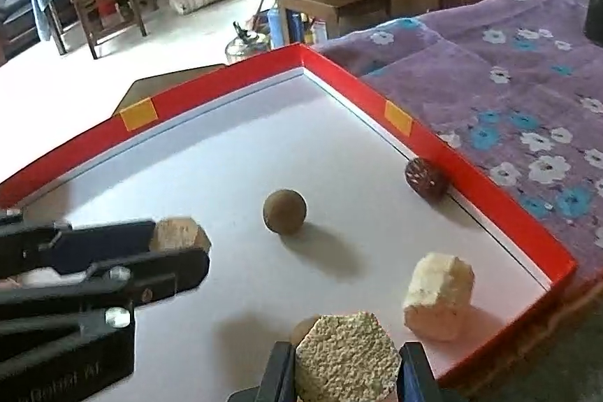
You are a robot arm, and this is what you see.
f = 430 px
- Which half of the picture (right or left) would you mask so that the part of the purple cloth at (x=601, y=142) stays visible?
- left
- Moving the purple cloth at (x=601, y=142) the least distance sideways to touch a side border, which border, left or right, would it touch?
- right
